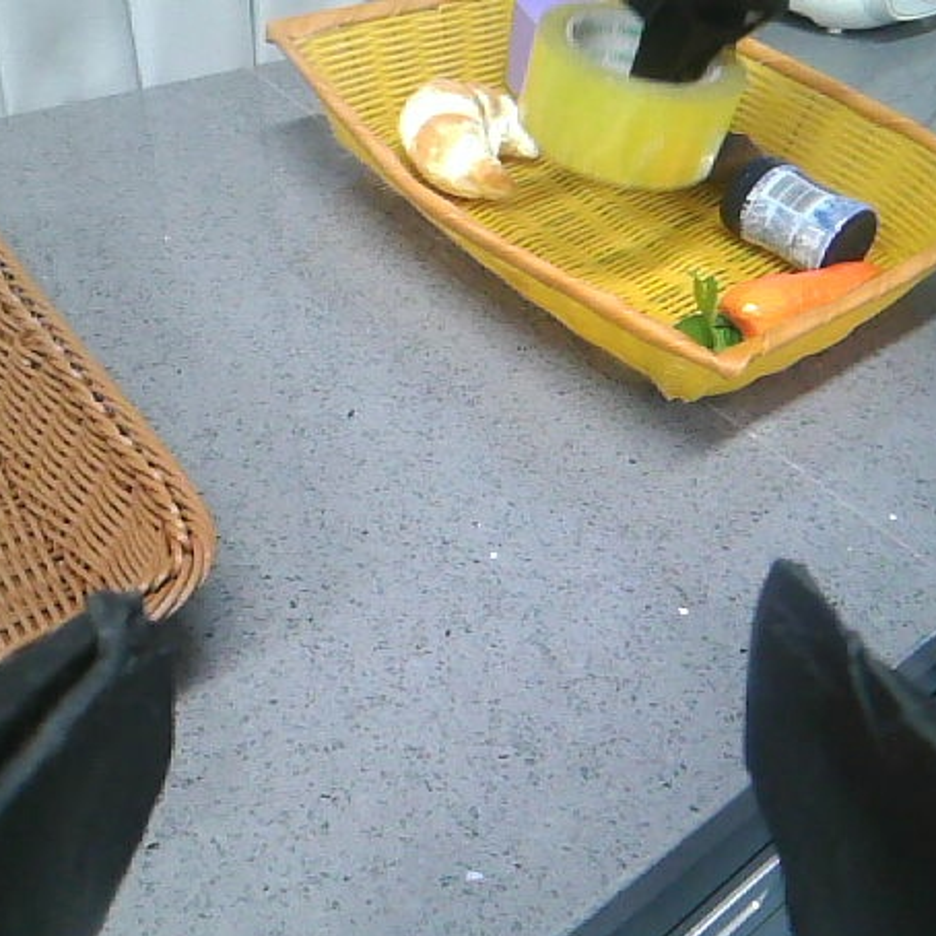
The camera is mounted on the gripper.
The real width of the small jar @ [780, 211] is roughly 4 cm.
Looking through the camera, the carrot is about 50 cm away.
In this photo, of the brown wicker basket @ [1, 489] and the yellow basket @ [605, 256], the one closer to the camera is the brown wicker basket.
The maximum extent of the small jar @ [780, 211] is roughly 9 cm.
